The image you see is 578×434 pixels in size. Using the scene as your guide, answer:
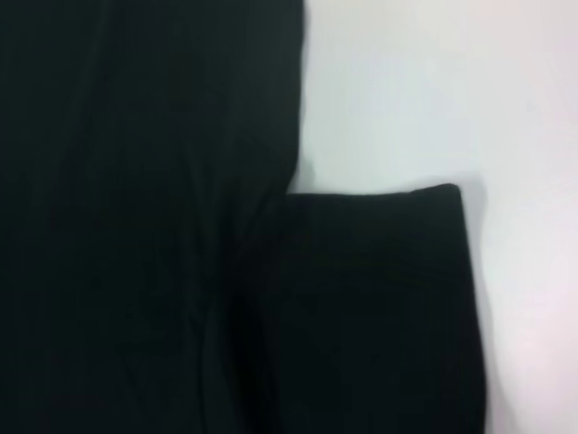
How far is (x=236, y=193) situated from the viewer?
0.871 ft

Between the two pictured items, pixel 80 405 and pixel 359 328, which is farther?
pixel 80 405

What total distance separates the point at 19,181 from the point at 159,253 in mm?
119

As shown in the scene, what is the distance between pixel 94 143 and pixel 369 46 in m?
0.162

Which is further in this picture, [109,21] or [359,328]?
[109,21]

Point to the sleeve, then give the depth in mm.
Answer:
(362, 318), 224 mm

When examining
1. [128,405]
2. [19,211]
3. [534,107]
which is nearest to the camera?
[534,107]

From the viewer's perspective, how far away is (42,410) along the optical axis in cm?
28.9

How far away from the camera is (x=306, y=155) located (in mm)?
254

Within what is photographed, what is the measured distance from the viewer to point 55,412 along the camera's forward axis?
28.5 centimetres

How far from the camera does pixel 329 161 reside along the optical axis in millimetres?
247

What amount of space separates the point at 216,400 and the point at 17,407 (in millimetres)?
124

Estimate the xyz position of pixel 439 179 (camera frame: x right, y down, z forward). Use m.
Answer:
(0.059, -0.015, 0.223)

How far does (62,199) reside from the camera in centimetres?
31.8

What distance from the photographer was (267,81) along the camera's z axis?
0.273m

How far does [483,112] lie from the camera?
22.1 cm

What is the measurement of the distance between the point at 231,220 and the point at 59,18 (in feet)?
0.643

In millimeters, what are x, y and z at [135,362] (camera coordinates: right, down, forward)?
(-73, 69, 270)

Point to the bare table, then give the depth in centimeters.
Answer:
(455, 85), 22.9 centimeters
